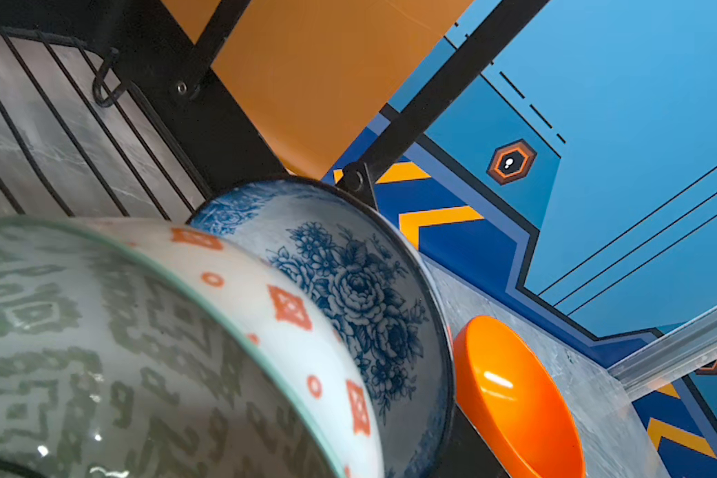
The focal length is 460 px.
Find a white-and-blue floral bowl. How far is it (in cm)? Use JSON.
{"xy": [354, 299], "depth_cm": 19.5}
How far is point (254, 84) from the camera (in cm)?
35.6
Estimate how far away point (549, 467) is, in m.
0.302
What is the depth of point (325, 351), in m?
0.085
